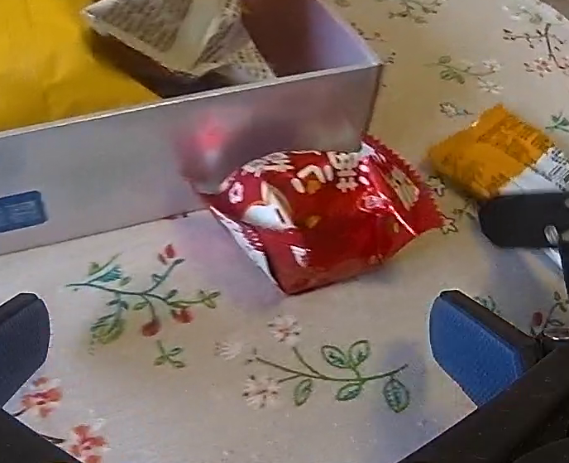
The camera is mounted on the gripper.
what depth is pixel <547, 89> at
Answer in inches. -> Around 10.7 in
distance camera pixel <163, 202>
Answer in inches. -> Around 7.4 in
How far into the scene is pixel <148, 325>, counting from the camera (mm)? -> Around 169 mm
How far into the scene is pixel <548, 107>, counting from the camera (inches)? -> Around 10.3 in
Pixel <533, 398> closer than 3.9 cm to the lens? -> No
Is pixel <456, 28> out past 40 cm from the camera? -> No
